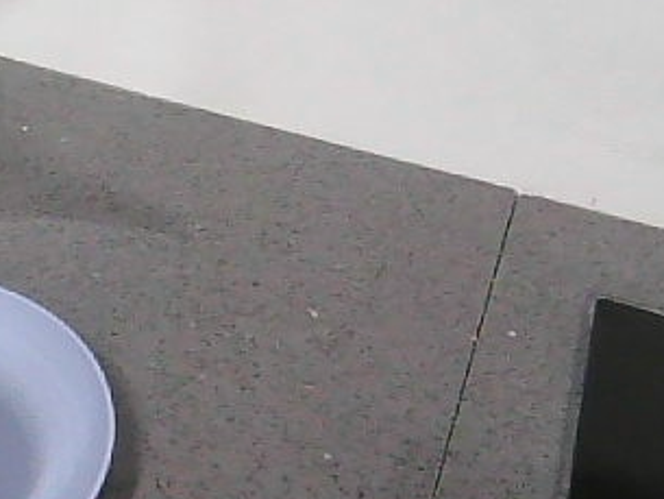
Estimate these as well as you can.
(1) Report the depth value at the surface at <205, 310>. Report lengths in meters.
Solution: 0.588 meters, roughly.
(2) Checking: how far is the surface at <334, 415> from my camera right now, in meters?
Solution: Around 0.538 meters.
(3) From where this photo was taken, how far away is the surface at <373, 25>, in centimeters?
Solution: About 69.3 centimeters.
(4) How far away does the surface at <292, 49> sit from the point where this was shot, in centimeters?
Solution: About 71.7 centimeters.
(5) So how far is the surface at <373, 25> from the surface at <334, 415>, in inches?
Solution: roughly 10.7 inches
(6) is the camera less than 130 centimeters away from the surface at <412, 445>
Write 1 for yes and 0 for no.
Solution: 1
